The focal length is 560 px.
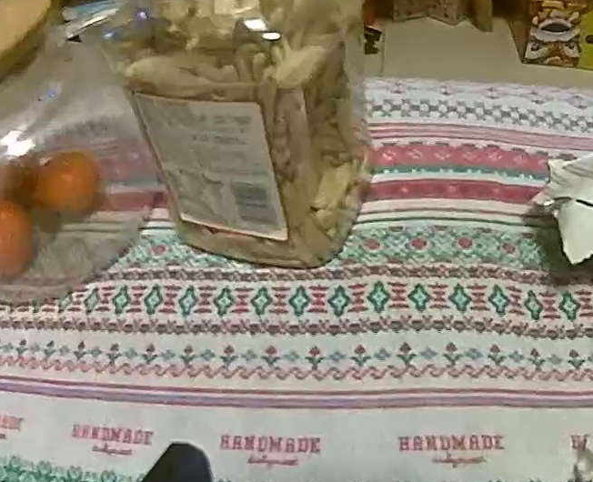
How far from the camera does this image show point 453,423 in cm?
19.9

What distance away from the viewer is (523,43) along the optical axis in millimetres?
877

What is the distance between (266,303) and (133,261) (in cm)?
7.7

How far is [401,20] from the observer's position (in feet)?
3.33

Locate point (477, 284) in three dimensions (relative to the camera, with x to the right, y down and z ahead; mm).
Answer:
(79, 19, 238)

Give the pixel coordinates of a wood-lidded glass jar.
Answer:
(11, 160)

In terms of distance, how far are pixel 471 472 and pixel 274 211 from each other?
129mm

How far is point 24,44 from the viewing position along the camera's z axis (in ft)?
0.69

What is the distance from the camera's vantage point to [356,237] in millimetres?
264

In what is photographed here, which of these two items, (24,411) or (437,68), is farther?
(437,68)

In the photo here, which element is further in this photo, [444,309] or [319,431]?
[444,309]

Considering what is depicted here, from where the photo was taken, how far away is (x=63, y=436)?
220 millimetres

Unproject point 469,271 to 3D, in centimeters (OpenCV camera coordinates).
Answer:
(7.7, 1.3, 24.2)

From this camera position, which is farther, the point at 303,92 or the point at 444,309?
the point at 444,309

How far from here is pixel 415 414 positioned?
0.667ft

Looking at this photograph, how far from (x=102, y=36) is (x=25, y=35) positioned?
0.04m

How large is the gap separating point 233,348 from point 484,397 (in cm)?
10.6

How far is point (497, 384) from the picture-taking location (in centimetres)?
20.6
